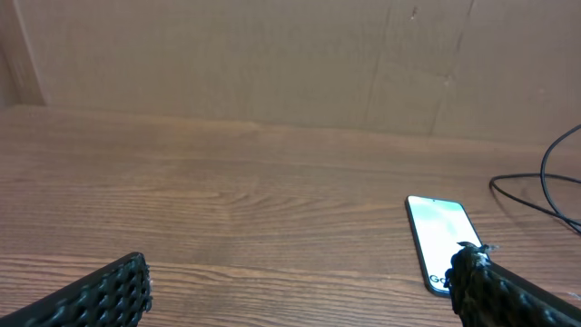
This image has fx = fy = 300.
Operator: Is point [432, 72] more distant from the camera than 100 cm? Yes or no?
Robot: No.
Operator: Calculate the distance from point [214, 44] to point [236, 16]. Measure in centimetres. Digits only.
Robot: 6
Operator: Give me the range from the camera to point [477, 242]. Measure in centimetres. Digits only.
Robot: 34
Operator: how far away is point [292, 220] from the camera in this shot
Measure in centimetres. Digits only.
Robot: 36
